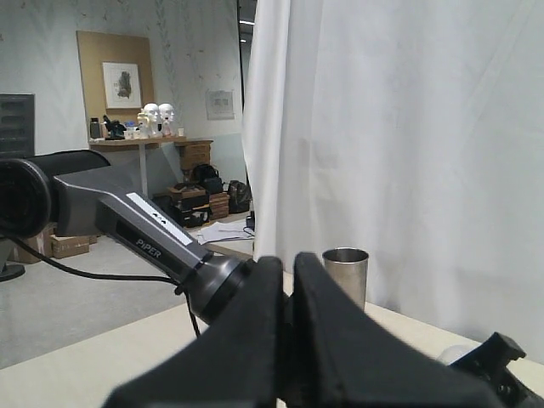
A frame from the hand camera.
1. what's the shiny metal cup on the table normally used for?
holding drinks
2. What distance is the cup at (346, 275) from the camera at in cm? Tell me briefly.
I'd say 73.3 centimeters.
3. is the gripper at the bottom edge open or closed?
It looks closed or nearly closed, with the dark fingers close together.
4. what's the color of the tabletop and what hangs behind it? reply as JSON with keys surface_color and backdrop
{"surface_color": "cream", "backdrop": "white curtain"}
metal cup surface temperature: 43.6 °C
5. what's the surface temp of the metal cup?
43.6 °C
